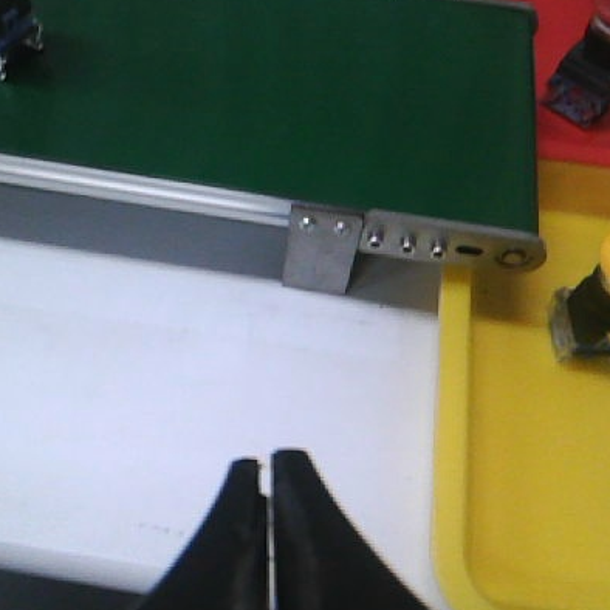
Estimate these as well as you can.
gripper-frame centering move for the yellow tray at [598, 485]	Right by 0.15 meters, down by 0.13 meters
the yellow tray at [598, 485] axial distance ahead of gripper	0.20 meters
